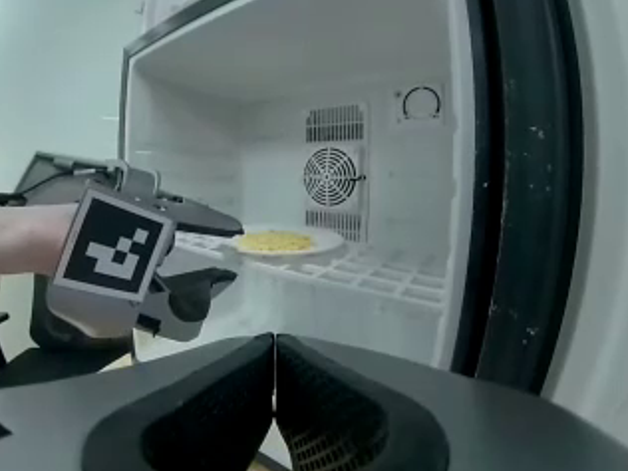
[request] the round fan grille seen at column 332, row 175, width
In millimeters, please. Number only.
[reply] 79
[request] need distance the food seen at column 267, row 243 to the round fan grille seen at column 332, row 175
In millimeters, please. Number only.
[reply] 140
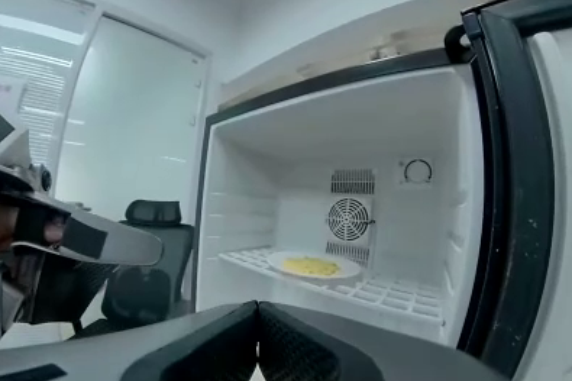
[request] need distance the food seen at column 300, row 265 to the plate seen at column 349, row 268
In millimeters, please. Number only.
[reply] 78
